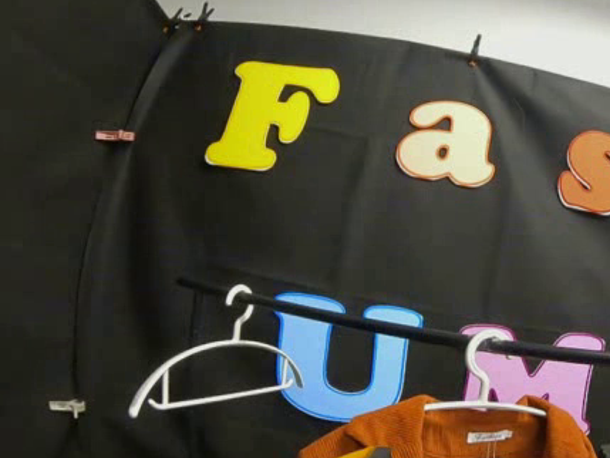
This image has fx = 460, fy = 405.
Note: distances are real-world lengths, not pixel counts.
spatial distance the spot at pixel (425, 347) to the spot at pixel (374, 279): 191 mm.
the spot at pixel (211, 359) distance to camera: 934 mm.
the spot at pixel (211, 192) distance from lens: 1016 mm.
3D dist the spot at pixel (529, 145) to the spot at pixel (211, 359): 898 mm.
